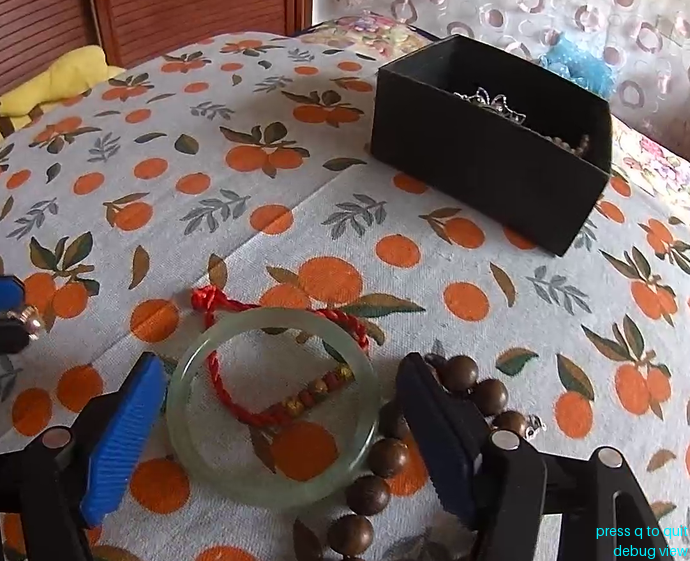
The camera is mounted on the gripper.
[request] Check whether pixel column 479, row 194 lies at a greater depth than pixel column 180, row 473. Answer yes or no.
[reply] Yes
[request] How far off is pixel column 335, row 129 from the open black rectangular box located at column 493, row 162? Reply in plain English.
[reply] The straight-line distance between the open black rectangular box located at column 493, row 162 and pixel column 335, row 129 is 109mm.
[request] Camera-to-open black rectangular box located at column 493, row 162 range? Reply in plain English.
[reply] The camera sees the open black rectangular box located at column 493, row 162 at a depth of 180mm.
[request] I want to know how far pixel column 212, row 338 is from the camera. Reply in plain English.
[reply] The depth of pixel column 212, row 338 is 137mm.
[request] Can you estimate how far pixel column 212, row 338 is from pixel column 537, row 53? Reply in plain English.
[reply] From pixel column 537, row 53 to pixel column 212, row 338 it is 2091mm.
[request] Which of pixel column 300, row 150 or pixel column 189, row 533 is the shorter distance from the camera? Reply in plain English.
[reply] Of the two, pixel column 300, row 150 and pixel column 189, row 533, the one nearest the camera is pixel column 189, row 533.
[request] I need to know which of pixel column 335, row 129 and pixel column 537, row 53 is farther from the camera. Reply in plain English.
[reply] Of pixel column 335, row 129 and pixel column 537, row 53, the more remote from the camera is pixel column 537, row 53.
